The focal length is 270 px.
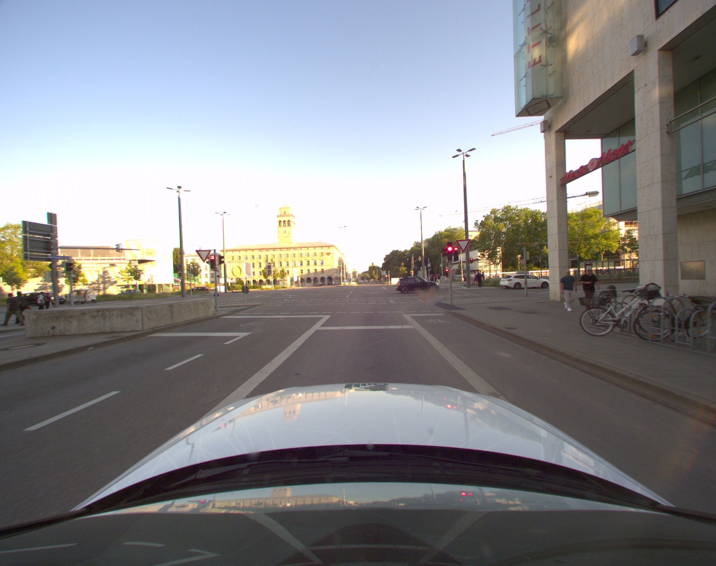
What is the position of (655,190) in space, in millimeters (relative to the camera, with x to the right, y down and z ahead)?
(10537, -3215, 9641)

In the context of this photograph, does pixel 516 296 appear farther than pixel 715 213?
Yes

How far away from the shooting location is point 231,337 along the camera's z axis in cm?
768

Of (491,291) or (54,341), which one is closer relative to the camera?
(54,341)

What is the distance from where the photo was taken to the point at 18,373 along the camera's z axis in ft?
15.6

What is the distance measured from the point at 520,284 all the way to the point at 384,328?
2239 cm

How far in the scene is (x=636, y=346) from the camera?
214 inches

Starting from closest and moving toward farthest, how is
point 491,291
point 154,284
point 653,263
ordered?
point 653,263 < point 491,291 < point 154,284

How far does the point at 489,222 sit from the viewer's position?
78.9 meters

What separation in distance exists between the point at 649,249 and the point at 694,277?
23.1 ft

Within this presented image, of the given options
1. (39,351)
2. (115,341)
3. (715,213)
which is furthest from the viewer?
(715,213)

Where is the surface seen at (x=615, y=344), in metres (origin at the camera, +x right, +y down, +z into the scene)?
(5.29, 1.31, 5.61)

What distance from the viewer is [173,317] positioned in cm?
973

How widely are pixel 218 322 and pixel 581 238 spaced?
290ft

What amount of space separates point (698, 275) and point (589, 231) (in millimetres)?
69160

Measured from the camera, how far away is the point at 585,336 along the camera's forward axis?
6416 mm

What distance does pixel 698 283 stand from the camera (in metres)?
13.3

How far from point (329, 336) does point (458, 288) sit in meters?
23.7

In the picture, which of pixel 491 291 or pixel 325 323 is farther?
pixel 491 291

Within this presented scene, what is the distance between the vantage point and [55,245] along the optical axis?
20534 millimetres

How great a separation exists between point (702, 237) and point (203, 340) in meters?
22.1

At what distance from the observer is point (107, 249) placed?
24.8 meters

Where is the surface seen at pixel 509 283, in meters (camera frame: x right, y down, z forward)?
(14.13, 0.19, 25.79)
